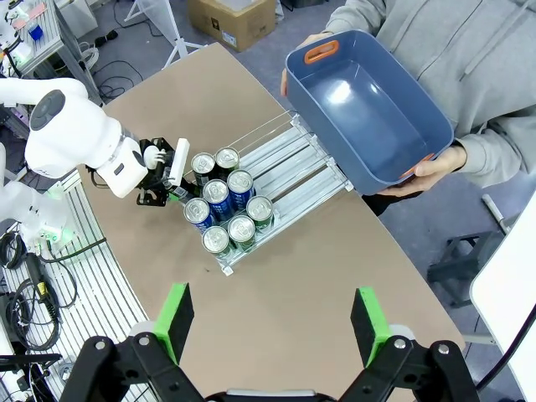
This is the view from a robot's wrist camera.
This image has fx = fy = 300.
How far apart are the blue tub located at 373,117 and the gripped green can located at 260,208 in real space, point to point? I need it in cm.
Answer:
About 29.0 centimeters.
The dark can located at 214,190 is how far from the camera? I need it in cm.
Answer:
About 58.9 centimeters.
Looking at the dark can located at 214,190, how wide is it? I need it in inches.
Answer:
About 1.7 inches.
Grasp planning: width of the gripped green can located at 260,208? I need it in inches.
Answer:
About 1.9 inches.
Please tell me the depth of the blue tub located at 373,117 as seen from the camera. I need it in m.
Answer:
About 0.556 meters.
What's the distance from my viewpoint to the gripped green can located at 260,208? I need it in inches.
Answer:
About 22.8 inches.
